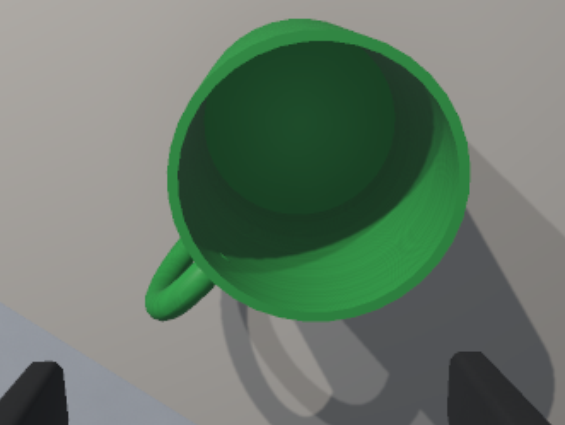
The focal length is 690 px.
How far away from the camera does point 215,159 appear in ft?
0.925

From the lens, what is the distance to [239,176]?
0.284 metres

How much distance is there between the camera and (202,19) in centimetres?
26.8

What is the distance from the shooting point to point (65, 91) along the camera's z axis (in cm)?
27.5

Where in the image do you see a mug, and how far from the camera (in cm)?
(311,176), 28.5 cm

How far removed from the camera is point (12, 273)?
0.980 feet
